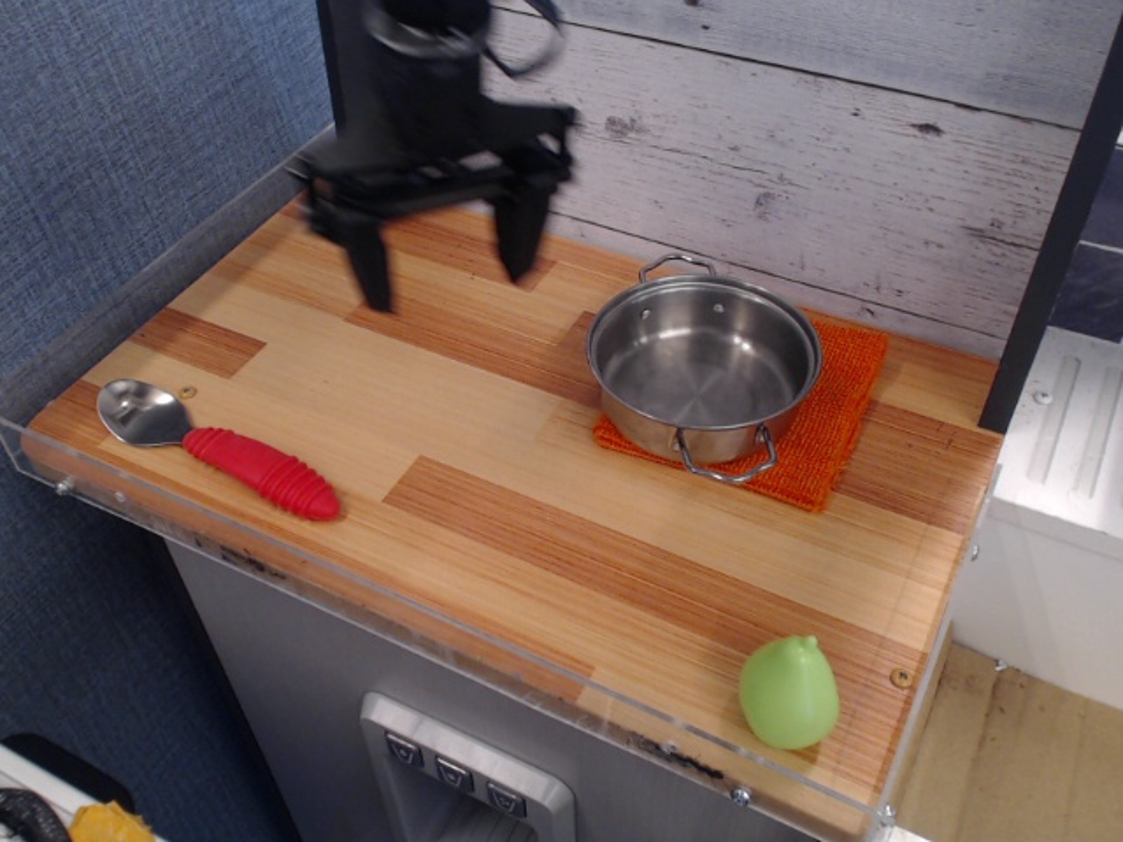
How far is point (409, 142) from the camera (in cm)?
36.0
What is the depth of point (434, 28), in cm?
33.1
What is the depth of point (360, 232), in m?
0.375
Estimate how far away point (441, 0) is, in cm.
32.2
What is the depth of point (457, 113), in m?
0.358
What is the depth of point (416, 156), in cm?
36.5
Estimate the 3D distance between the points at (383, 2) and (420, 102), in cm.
3.3
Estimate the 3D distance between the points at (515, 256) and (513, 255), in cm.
0.2
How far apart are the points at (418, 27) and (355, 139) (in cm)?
5.5
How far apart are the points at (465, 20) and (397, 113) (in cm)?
4.0
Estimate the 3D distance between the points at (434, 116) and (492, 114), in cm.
3.6
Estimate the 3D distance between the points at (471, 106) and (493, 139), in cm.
2.0
